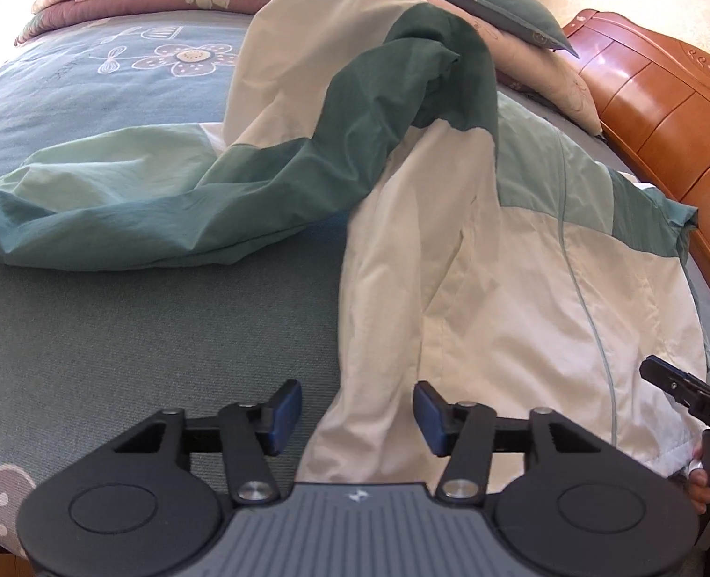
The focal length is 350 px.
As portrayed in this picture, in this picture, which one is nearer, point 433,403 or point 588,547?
point 588,547

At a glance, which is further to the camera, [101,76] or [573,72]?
[573,72]

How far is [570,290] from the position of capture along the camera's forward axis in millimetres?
264

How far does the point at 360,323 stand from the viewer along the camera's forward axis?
14.3 cm

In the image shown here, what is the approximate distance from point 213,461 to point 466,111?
0.239 meters

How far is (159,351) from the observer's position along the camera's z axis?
15.2 cm

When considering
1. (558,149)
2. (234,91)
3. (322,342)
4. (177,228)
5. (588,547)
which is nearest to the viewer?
(588,547)

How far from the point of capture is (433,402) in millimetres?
109

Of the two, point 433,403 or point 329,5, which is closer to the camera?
point 433,403

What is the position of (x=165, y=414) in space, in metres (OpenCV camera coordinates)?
(-0.054, 0.035, 0.085)

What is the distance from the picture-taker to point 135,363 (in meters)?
0.144

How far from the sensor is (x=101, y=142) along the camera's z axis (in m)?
0.185

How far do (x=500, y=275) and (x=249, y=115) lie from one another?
212 millimetres

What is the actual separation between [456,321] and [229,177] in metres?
0.159

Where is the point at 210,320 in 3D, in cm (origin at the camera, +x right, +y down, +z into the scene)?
(-7.5, 1.6, 17.0)

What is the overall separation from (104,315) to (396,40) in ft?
0.751

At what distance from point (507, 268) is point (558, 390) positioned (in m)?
0.099

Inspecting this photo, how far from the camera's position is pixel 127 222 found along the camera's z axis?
14.7 centimetres

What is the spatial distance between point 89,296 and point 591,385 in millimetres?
332

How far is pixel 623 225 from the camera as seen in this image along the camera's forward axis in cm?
31.7

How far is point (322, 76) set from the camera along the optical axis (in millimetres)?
208

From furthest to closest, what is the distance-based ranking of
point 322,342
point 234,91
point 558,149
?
point 558,149 > point 234,91 > point 322,342

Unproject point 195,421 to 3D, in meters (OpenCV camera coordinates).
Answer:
(-0.046, 0.038, 0.088)
